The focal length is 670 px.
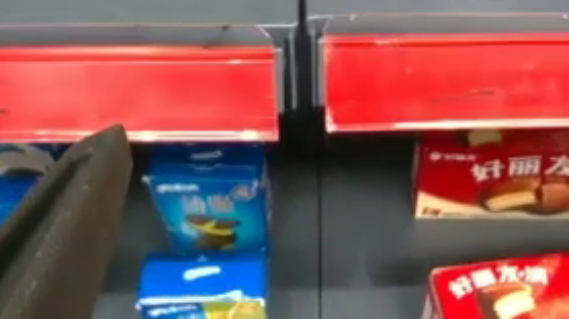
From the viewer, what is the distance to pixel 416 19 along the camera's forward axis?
263 millimetres

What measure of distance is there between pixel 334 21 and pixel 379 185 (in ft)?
1.448

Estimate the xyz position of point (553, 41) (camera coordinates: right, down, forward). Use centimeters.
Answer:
(10.5, -4.6, 25.5)

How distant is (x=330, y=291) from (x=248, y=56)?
39.7 centimetres

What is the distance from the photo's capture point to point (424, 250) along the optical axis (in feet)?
2.096

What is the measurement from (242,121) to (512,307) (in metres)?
0.312

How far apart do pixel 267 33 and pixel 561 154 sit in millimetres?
406

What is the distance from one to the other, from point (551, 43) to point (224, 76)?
129 mm

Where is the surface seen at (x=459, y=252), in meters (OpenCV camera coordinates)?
(0.169, 0.090, 0.634)

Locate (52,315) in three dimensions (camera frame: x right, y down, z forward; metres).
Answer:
(-0.031, 0.021, 0.092)

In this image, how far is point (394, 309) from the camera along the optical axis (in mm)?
606

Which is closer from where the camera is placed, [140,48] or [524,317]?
[140,48]

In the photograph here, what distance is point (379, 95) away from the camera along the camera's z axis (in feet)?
0.877

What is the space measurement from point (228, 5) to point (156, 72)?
4.0 centimetres

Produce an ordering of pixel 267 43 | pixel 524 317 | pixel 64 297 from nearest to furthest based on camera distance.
pixel 64 297 < pixel 267 43 < pixel 524 317

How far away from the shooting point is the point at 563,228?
0.642 meters

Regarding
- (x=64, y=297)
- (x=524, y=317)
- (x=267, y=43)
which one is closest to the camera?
(x=64, y=297)

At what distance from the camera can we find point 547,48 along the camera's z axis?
256mm

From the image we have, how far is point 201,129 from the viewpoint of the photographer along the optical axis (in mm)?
278

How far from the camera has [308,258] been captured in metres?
0.644

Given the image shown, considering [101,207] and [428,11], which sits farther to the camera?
[428,11]

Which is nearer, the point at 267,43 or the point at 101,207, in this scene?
the point at 101,207

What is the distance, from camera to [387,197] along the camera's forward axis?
678mm
